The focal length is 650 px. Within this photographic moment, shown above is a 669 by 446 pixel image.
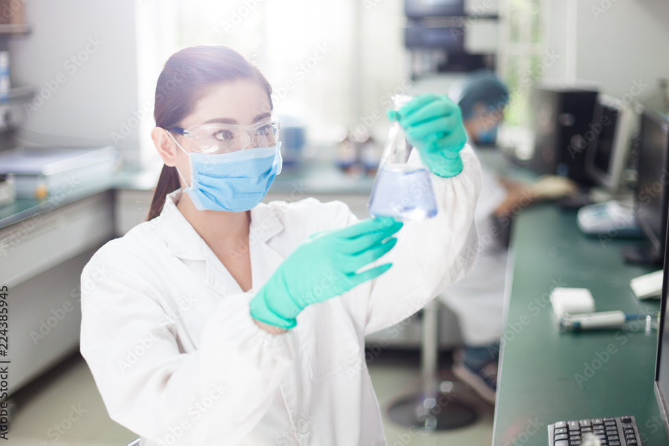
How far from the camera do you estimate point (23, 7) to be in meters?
3.34

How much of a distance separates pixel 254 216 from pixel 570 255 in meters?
1.54

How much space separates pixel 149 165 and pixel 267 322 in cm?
293

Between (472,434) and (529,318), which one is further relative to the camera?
(472,434)

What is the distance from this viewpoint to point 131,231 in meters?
1.17

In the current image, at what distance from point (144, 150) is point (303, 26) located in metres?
1.15

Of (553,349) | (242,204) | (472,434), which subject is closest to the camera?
(242,204)

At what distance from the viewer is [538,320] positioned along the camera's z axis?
1827 millimetres

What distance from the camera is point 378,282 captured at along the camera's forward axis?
127 cm

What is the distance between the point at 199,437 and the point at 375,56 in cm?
309

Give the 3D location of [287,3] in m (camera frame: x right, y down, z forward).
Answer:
(-0.27, -1.24, 3.64)

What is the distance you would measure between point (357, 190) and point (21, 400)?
1.69m

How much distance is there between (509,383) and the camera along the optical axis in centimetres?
146

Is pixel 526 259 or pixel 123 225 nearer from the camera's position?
pixel 526 259

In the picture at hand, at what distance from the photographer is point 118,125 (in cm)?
352

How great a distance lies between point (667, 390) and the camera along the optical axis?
118 centimetres

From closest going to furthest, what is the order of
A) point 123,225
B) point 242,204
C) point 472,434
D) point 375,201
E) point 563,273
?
point 375,201 → point 242,204 → point 563,273 → point 472,434 → point 123,225

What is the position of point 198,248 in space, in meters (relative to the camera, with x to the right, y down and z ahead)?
(-0.25, 0.05, 1.17)

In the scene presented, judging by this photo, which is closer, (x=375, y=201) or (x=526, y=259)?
(x=375, y=201)

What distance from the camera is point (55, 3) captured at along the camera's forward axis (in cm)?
335

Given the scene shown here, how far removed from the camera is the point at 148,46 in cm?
356

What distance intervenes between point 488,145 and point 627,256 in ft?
3.23

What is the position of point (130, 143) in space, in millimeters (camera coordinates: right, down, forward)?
(-1143, -447, 3604)
